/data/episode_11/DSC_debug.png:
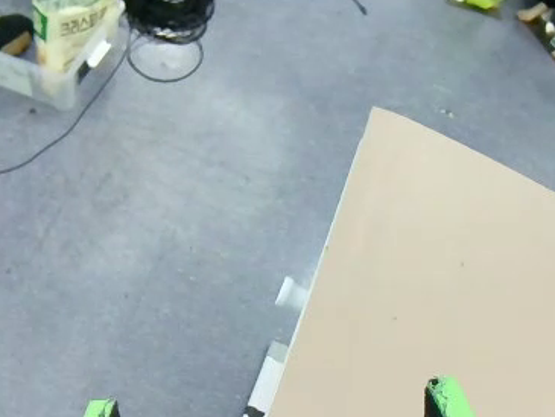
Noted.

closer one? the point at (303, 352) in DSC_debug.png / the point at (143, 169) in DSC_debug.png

The point at (303, 352) in DSC_debug.png

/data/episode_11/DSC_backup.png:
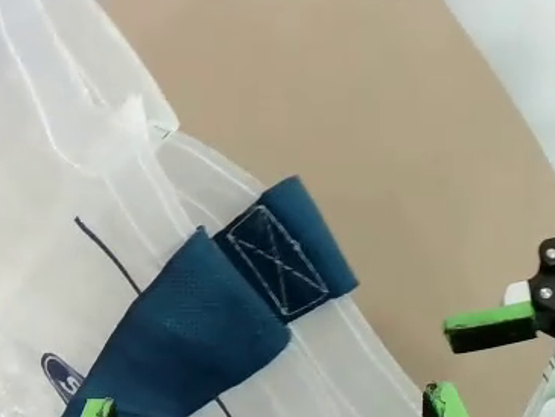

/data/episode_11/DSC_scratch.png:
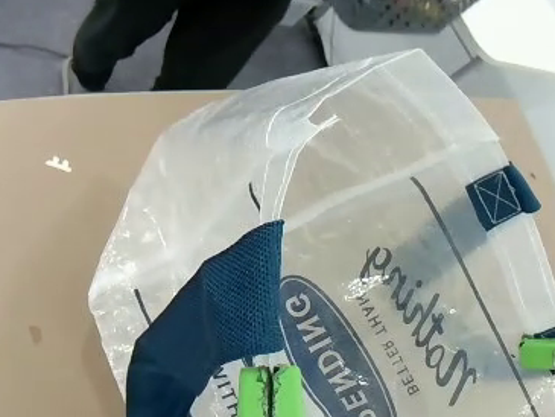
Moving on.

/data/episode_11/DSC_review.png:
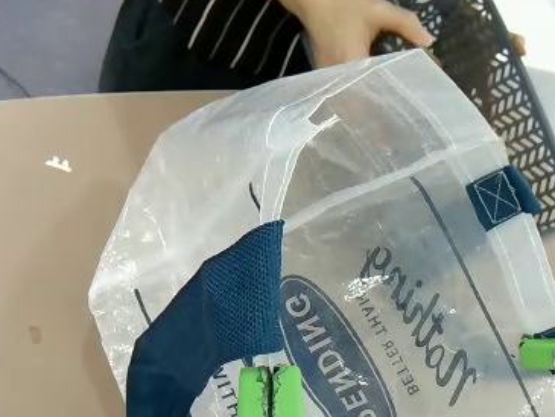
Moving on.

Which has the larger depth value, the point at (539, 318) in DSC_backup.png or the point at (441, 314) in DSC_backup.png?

The point at (441, 314) in DSC_backup.png

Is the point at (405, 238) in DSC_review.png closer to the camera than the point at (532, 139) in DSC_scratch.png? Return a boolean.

True

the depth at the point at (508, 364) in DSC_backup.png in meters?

0.55 meters

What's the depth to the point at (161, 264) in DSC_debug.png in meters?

1.46 meters

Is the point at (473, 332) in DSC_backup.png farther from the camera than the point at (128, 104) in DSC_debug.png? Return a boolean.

False

